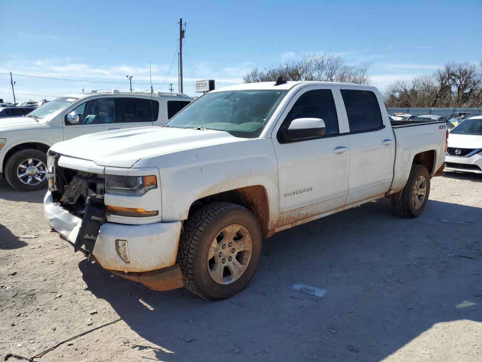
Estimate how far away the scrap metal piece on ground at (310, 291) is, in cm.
366.7
